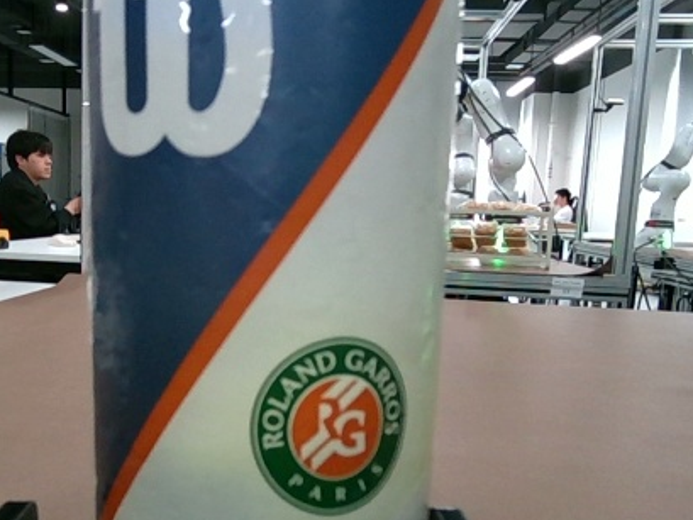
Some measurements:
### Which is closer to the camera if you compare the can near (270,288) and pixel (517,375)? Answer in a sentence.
Of the can near (270,288) and pixel (517,375), the one in front from the camera's view is the can near (270,288).

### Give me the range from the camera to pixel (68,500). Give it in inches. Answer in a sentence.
Pixel (68,500) lies at roughly 12.7 in from the camera.

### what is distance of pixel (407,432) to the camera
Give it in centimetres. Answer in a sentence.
The z-distance from the camera to pixel (407,432) is 11.7 cm.

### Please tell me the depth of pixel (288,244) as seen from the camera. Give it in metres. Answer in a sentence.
The estimated depth of pixel (288,244) from the camera is 0.103 m.

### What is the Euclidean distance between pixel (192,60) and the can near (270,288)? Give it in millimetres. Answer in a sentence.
A string stretched from pixel (192,60) to the can near (270,288) would measure 37 mm.

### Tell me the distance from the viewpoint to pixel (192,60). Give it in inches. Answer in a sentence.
The depth of pixel (192,60) is 3.9 in.

